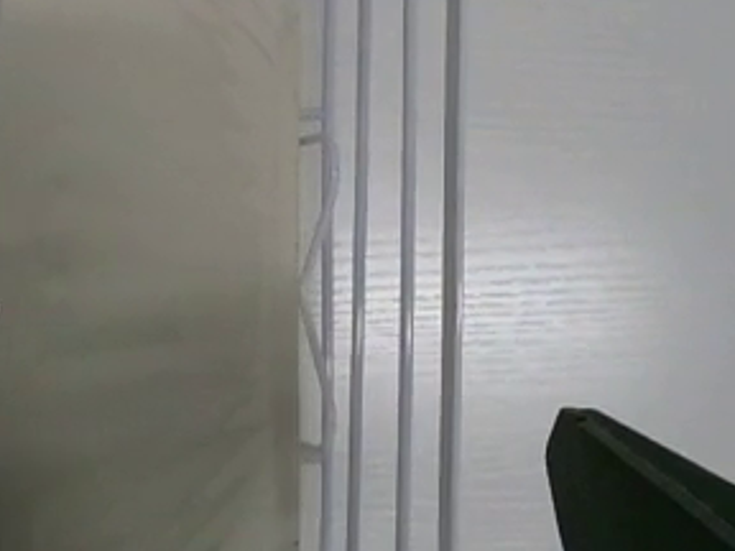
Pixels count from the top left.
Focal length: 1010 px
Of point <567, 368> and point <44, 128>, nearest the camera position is point <44, 128>.
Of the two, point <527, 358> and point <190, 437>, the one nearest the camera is point <190, 437>.
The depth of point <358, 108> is 34 centimeters.
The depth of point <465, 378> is 35 centimeters.
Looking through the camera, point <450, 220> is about 34 centimeters away.
